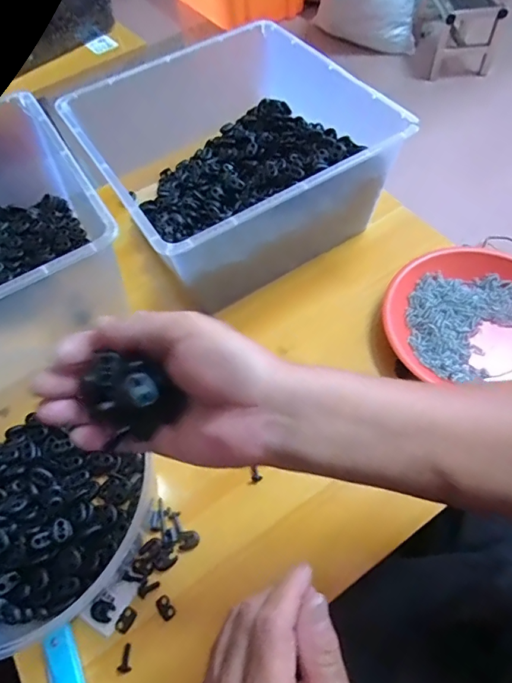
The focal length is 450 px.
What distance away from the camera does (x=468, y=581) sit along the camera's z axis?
1.388 feet

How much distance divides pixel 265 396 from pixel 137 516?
244 mm

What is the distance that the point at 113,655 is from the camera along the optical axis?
360 millimetres

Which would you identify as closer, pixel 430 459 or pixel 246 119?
pixel 430 459

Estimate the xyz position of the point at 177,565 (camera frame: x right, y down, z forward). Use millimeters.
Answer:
(-68, 193, 389)

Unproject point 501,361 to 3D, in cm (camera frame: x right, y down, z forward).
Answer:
(25.2, 2.0, 46.4)

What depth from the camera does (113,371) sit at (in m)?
0.257

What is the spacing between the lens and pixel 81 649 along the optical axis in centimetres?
36.2

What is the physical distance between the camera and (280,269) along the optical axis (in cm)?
52.8

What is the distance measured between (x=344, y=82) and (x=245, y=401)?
444 mm

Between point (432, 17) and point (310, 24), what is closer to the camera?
point (432, 17)

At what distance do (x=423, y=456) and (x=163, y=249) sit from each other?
26.8 cm

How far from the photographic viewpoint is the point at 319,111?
57.0 centimetres

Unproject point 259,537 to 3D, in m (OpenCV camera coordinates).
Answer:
(0.003, 0.174, 0.402)

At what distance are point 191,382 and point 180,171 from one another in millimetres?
483

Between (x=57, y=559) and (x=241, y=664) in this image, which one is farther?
(x=57, y=559)

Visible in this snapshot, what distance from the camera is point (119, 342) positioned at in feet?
0.841

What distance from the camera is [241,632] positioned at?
0.258m

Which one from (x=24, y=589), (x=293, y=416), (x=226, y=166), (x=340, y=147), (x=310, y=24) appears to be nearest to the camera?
(x=293, y=416)

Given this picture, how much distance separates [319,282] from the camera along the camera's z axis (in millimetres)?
574

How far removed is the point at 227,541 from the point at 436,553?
0.206 m

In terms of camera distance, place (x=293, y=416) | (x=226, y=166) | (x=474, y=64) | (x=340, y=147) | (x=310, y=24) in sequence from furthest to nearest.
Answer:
(x=310, y=24) → (x=474, y=64) → (x=226, y=166) → (x=340, y=147) → (x=293, y=416)

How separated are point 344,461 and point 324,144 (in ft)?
1.432
